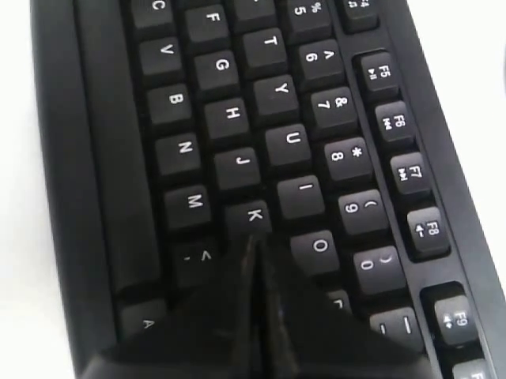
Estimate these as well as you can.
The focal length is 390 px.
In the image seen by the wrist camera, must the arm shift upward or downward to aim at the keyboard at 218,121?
up

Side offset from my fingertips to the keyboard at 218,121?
left: 13 mm

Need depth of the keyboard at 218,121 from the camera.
roughly 139 mm

